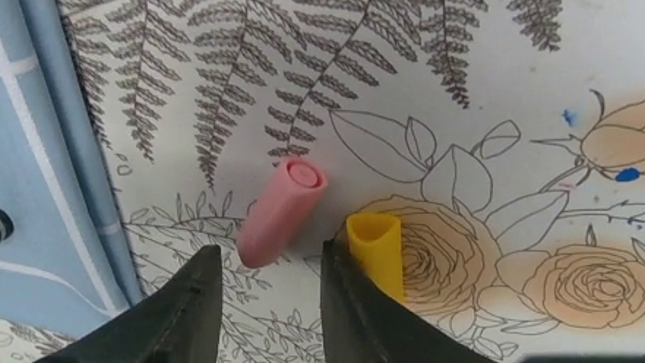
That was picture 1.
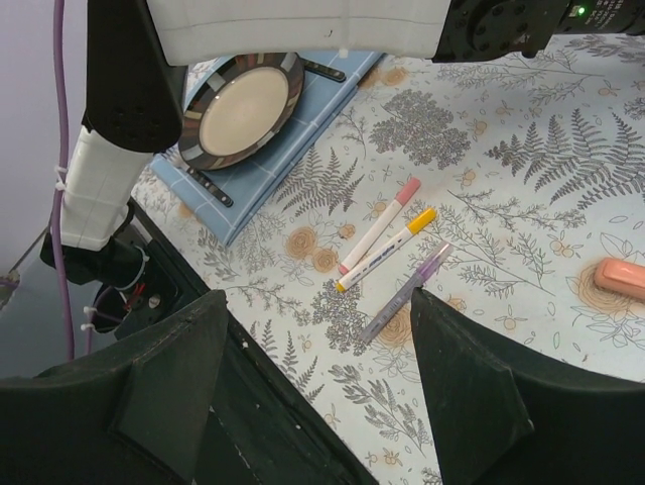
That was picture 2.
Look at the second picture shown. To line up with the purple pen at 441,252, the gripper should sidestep right.
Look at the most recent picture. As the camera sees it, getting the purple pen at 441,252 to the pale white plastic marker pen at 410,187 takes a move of 0.8 in to the left, 2.6 in up and 1.7 in forward.
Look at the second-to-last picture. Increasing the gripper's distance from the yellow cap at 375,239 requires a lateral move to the left.
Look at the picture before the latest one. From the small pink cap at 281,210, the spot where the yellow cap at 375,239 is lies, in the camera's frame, 0.9 in to the right, 0.3 in down and 0.1 in back.
